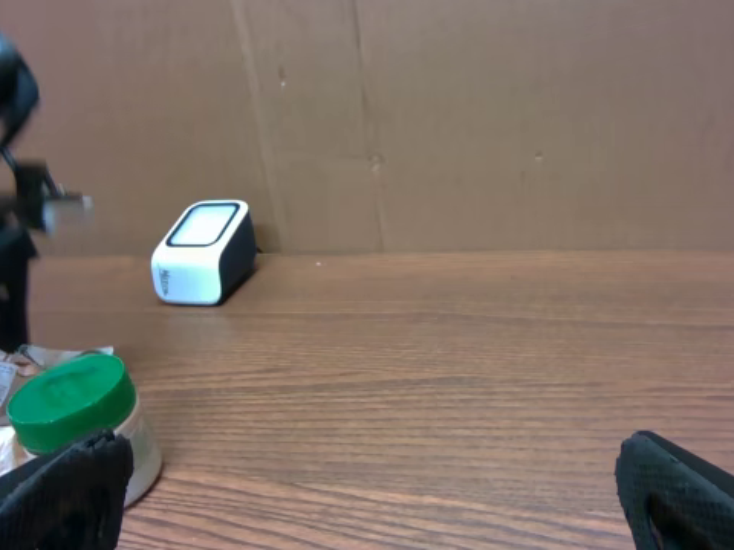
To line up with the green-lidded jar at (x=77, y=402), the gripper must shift left.
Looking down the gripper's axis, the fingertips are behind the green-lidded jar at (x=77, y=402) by 16.0 centimeters.
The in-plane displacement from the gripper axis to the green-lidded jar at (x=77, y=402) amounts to 18.2 centimeters left and 11.9 centimeters down.
